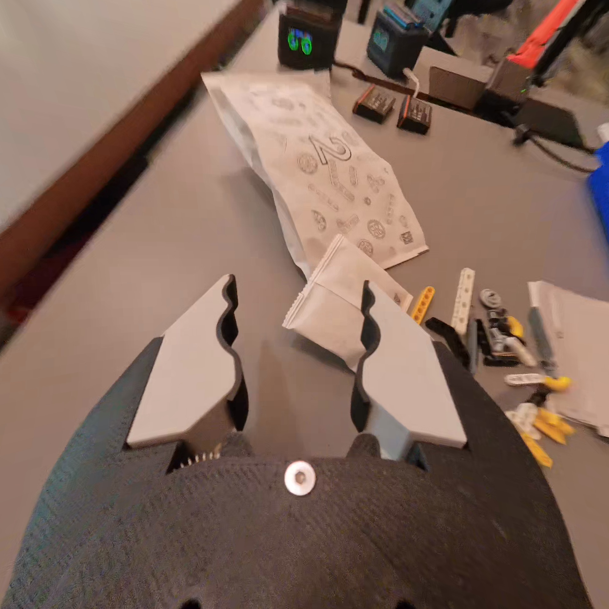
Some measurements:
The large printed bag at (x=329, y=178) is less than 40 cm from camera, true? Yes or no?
yes
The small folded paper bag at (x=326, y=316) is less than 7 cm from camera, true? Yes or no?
no
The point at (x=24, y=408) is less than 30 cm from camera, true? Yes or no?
yes
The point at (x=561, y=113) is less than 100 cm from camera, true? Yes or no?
yes
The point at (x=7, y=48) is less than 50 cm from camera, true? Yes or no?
yes
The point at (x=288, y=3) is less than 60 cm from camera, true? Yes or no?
yes
